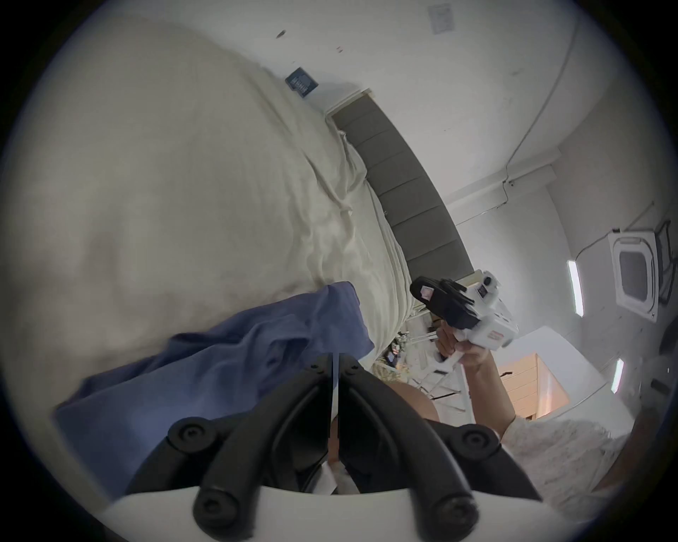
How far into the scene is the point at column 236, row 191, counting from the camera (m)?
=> 0.240 meters
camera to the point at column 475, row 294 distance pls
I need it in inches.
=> 10.5 inches
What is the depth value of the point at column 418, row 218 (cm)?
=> 79.6 centimeters
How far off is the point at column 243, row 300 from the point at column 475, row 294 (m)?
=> 0.327 meters
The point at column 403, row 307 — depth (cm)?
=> 67.7 centimeters
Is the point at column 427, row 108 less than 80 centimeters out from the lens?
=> No
